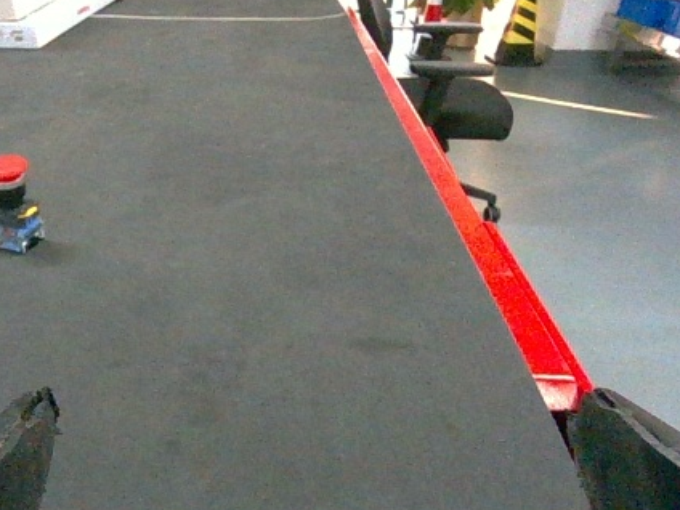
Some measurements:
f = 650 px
The red edge strip is positioned to the gripper's right.
From the lens, the red edge strip is about 17.3 in away.
